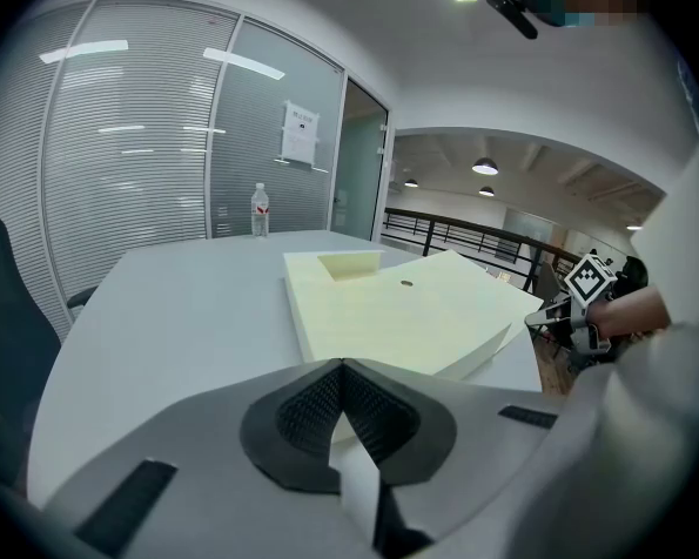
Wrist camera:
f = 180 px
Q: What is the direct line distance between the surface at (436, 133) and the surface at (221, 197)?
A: 2506 millimeters.
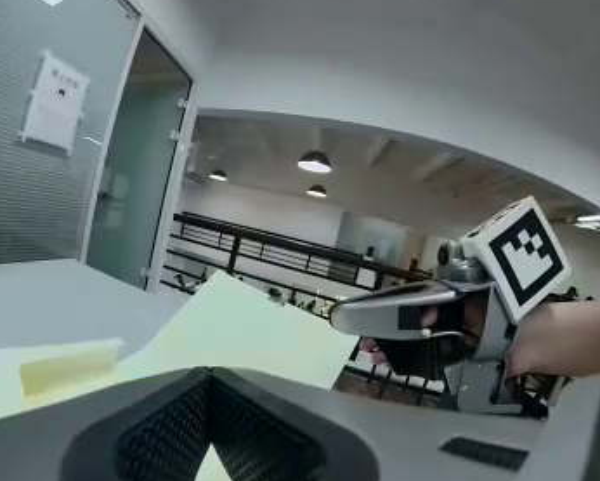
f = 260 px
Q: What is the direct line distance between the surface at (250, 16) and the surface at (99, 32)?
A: 1811 millimeters.
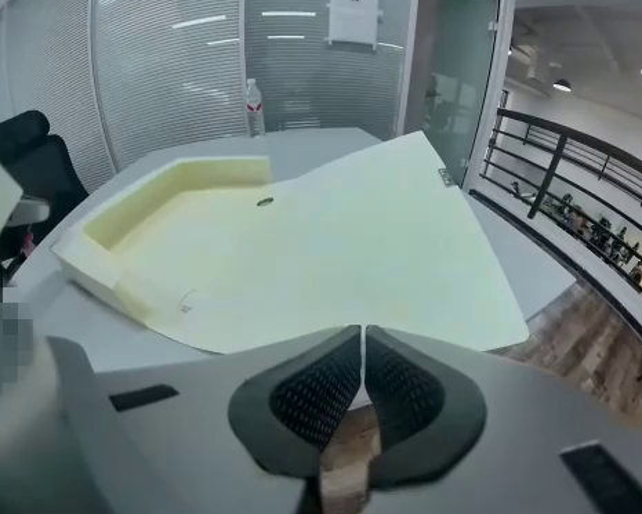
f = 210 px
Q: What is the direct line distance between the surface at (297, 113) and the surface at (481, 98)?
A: 1650 millimeters.
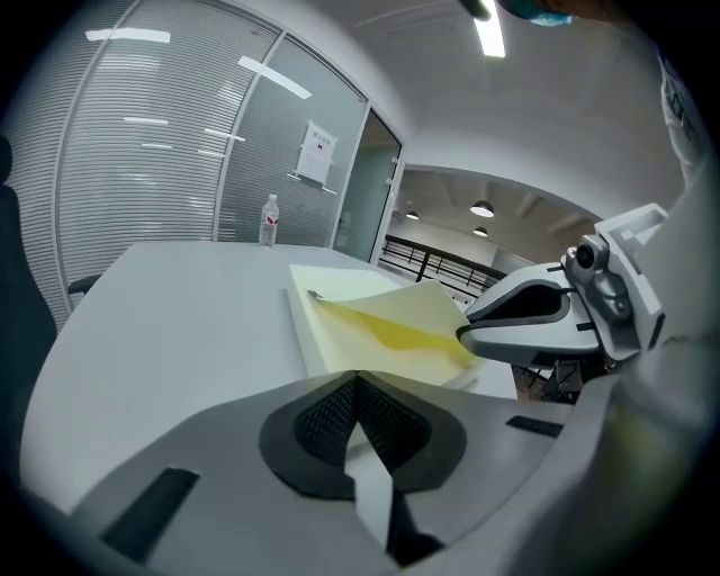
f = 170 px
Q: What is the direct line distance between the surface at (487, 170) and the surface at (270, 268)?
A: 2500 millimeters.
